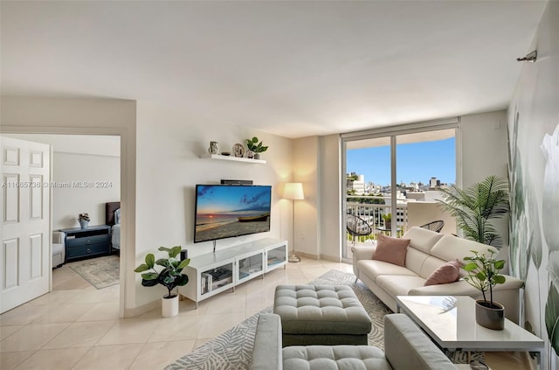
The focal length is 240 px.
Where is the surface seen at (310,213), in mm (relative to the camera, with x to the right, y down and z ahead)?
(615, 572, 4809)

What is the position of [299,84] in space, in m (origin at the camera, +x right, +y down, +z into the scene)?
(0.19, -0.96, 2.32)

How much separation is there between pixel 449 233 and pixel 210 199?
3.62 meters

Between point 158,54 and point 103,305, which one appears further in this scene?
point 103,305

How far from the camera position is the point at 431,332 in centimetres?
153

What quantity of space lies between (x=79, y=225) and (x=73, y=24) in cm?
510

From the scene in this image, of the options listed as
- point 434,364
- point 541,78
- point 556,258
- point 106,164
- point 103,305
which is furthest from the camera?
point 106,164

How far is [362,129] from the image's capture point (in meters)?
4.27

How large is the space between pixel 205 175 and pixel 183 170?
35 cm

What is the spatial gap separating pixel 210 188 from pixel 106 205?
377cm

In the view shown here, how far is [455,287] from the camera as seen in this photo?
2100 millimetres

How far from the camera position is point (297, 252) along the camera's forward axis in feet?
16.4

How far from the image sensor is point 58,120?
2.59 metres

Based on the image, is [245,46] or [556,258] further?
[245,46]

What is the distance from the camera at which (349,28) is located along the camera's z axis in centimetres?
150

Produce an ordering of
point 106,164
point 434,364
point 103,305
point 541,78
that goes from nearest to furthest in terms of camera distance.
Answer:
point 434,364 < point 541,78 < point 103,305 < point 106,164

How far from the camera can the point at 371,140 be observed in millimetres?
4383

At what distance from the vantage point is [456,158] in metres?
3.56

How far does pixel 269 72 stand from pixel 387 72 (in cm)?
101

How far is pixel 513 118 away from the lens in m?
2.62

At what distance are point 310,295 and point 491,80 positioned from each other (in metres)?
2.62

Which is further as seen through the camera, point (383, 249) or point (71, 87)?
point (383, 249)

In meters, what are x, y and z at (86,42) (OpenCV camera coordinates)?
(-1.28, -0.95, 1.61)
